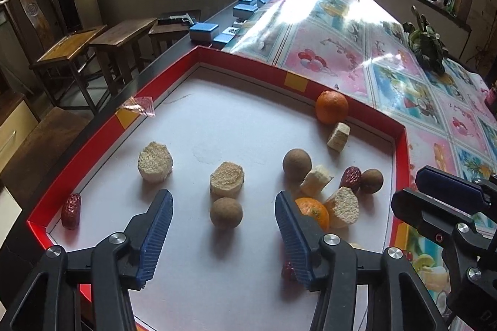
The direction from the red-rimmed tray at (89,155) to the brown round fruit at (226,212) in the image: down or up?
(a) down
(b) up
(a) down
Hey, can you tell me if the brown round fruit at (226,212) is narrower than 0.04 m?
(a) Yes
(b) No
(a) Yes
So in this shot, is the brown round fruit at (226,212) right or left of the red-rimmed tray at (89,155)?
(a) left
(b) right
(b) right
